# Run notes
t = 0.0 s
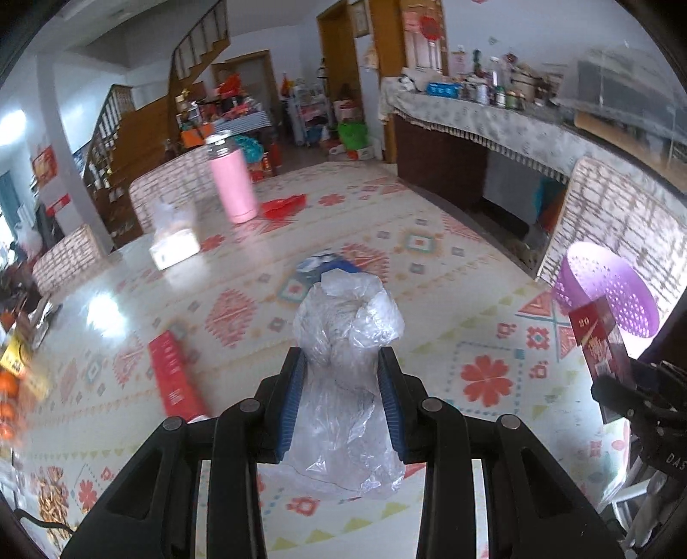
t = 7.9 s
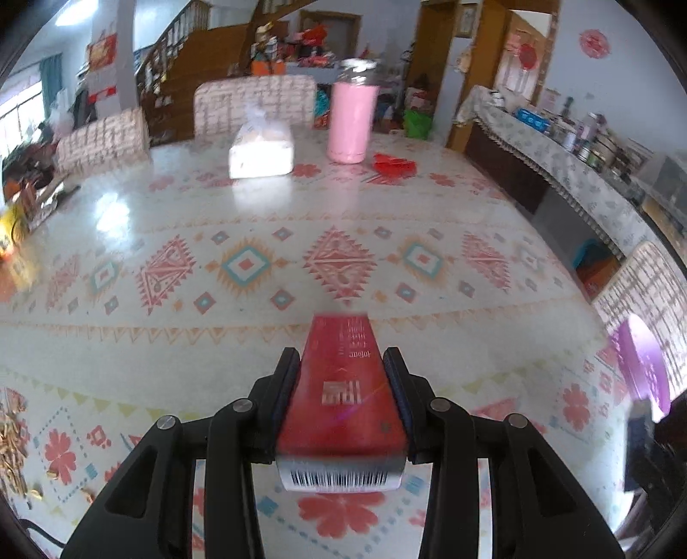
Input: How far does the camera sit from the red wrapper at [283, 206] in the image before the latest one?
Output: It's roughly 0.477 meters from the lens.
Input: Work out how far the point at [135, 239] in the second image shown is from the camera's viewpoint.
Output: Around 0.258 meters.
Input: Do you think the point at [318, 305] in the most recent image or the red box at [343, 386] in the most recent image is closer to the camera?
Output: The nearer one is the red box at [343, 386] in the most recent image.
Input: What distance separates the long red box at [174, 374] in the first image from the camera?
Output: 0.231 meters.
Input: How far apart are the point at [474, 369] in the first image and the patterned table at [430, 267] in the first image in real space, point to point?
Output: ~0.151 meters
